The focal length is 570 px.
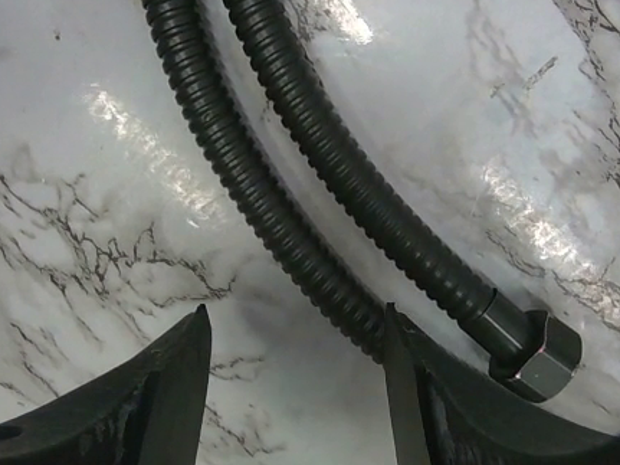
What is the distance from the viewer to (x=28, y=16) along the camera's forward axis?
0.155m

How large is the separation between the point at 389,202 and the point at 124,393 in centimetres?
8.4

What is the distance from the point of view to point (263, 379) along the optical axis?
17.6 centimetres

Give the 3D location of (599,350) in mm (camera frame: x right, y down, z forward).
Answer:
(85, 35, 163)

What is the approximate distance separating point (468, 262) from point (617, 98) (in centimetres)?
5.8

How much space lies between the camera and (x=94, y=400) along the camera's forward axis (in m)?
0.088

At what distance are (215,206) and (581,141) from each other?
10.2cm

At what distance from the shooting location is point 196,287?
170 mm

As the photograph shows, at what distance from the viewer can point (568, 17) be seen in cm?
14.3

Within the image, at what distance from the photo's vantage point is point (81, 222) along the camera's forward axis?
0.168 metres

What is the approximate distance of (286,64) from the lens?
0.141 meters

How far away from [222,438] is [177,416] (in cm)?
7.6

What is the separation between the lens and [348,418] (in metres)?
0.176

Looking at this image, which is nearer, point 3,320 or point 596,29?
point 596,29

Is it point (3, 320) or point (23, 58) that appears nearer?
point (23, 58)

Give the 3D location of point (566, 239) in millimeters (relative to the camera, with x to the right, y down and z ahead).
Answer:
(72, 2, 156)

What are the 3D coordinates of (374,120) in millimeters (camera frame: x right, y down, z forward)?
(18, -30, 153)

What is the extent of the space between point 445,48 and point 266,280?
0.265ft

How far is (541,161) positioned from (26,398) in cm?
17.6

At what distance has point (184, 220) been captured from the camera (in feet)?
0.542
